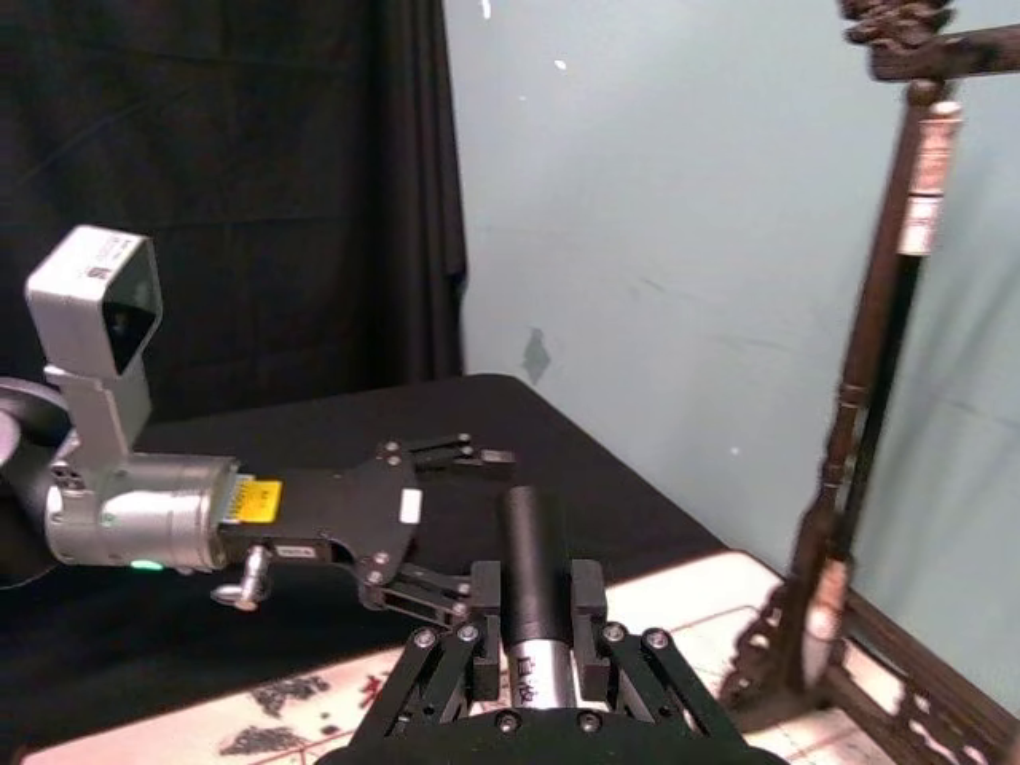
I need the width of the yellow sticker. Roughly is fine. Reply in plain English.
Just about 2 centimetres.
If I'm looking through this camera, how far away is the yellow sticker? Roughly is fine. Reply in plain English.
Approximately 31 centimetres.
